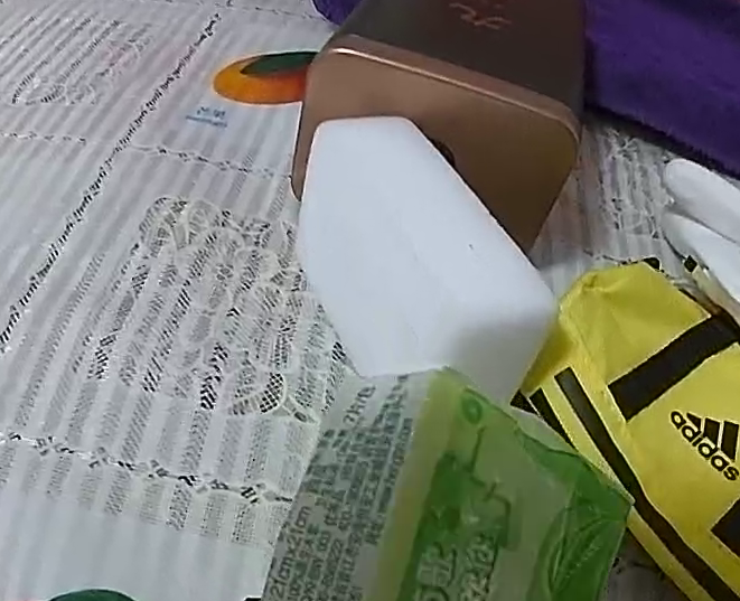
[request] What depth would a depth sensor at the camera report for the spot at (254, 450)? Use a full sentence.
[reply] The depth of the spot at (254, 450) is 168 mm.
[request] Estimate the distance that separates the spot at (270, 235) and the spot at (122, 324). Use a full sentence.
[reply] Taking depth into account, the spot at (270, 235) and the spot at (122, 324) are 57 mm apart.
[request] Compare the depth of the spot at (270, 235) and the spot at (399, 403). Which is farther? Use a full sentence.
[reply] Between the spot at (270, 235) and the spot at (399, 403), the one lying at greater depth is the spot at (270, 235).
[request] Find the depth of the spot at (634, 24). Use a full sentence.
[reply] The distance between the lens and the spot at (634, 24) is 406 mm.
